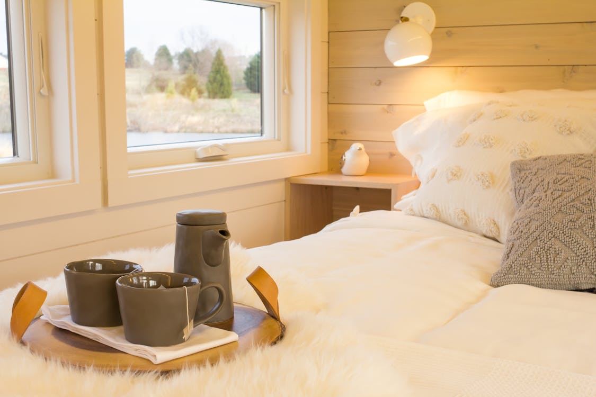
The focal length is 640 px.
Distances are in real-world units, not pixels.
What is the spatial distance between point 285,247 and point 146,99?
0.93 metres

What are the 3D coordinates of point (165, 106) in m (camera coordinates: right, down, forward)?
(-0.48, -0.33, 2.31)

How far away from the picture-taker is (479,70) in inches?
98.9

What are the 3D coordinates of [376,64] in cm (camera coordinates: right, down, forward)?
(33, -57, 272)

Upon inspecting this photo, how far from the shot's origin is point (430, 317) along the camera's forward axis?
3.60ft

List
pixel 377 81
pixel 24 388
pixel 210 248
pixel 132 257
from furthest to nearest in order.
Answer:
pixel 377 81
pixel 132 257
pixel 210 248
pixel 24 388

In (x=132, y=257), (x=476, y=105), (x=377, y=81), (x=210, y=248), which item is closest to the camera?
(x=210, y=248)

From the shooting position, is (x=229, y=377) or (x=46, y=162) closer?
(x=229, y=377)

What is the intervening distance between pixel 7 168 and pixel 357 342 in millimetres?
1282

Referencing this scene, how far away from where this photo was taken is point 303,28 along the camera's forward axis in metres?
2.70

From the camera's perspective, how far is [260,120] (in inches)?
110

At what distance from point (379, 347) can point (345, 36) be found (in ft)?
6.77

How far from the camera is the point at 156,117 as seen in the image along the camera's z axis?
7.47 feet

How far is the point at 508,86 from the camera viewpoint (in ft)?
8.08

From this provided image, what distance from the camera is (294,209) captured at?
8.93 ft

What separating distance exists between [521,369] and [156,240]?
1451mm

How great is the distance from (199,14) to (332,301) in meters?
1.60

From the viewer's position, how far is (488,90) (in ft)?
8.20

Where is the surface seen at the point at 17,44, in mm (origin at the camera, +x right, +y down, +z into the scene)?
(-770, -424, 1763)

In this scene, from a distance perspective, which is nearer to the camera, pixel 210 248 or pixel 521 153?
pixel 210 248

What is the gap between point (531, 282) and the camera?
51.1 inches

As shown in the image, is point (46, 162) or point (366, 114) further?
point (366, 114)

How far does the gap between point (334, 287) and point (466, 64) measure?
1.59 meters
